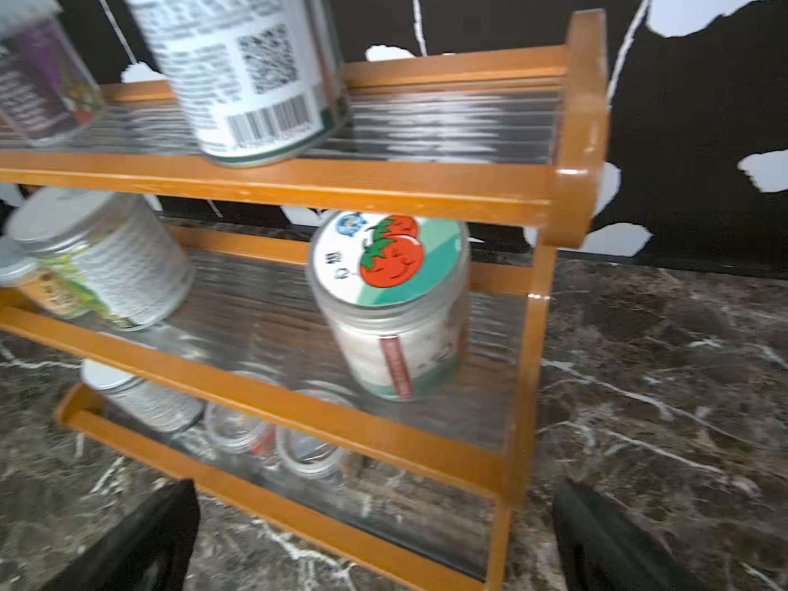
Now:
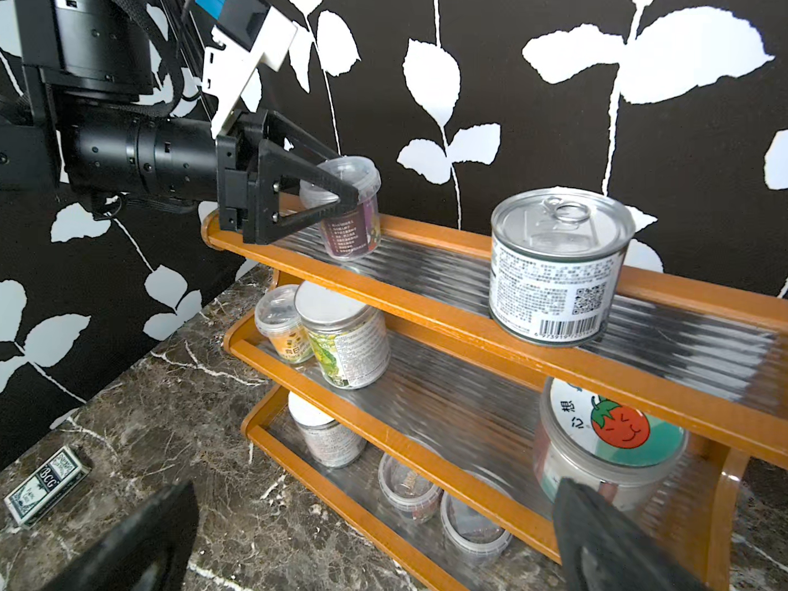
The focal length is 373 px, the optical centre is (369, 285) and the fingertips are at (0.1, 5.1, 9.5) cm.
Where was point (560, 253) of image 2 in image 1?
out of view
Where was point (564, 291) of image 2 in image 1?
[221, 47]
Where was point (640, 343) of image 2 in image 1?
[394, 137]
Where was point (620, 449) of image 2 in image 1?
[389, 288]
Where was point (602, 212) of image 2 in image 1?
out of view
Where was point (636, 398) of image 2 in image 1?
[352, 191]
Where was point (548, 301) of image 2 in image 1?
[213, 77]
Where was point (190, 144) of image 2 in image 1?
out of view
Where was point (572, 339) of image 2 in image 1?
[284, 144]
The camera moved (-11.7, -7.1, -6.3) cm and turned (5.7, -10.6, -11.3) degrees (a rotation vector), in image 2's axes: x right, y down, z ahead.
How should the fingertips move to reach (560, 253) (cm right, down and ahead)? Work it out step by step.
In image 1: out of view, so can't triangulate
Depth ≈ 19.3 cm
Right of the camera = (x − centre x) × depth / focal length = (560 − 369) × 19.3 / 373 = 9.9 cm
Down from the camera = (y − centre y) × depth / focal length = (253 − 285) × 19.3 / 373 = -1.7 cm
From the fingertips = (right, down, depth) − fingertips = (9.9, -1.7, 19.3) − (0.1, 5.1, 9.5) = (9.8, -6.8, 9.8) cm
Between the fingers? no
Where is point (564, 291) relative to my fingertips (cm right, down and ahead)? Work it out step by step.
In image 1: (221, 47)
Lens distortion: small
Without the rotation = (221, 47) rotated by (-5.7, 10.6, 11.3) degrees = (342, 89)
Parallax in x = 342 − 564 = -222 px
Pixels from centre = 342 − 369 = -27 px
Depth = (focal length × move right − pixels from centre × move ahead) / parallax = (373 × (-11.7) − (-27) × (-6.3)) / (-222) = (-4364.1 − 170.1) / (-222) = -4534.2 / (-222) = 20.4 cm
Right of the camera = (x − centre x) × depth / focal length = (564 − 369) × 20.4 / 373 = 10.7 cm
Down from the camera = (y − centre y) × depth / focal length = (291 − 285) × 20.4 / 373 = 0.3 cm
From the fingertips = (right, down, depth) − fingertips = (10.7, 0.3, 20.4) − (0.1, 5.1, 9.5) = (10.6, -4.8, 10.9) cm
Between the fingers? no
